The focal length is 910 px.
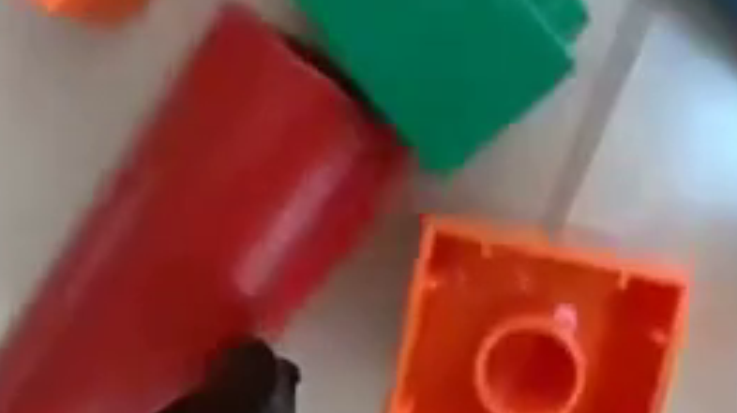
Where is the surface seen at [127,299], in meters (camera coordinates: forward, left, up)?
(0.108, 0.027, -0.011)

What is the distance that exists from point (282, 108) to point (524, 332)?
3.8 cm

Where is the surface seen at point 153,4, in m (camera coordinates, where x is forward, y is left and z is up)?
(0.131, 0.030, 0.028)

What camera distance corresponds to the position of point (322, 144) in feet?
0.334

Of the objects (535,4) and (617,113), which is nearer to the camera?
(535,4)

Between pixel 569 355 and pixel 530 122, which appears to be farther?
pixel 530 122

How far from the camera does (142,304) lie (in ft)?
0.353

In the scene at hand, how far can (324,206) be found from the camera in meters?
0.105

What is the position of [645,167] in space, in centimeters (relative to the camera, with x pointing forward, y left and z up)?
(12.3, -3.8, 0.5)

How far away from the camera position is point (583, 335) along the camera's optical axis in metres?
0.109

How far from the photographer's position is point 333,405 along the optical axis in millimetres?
133

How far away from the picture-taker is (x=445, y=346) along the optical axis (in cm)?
11.2

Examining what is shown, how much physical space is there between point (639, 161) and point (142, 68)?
71mm

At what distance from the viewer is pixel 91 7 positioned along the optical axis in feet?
0.390

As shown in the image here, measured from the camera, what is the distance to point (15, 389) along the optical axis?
0.370ft

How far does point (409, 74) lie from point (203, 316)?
0.037 metres

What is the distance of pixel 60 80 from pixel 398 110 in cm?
6.1

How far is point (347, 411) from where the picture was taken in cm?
13.3

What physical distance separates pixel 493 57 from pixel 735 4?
0.039 m

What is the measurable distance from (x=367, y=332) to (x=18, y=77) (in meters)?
0.062
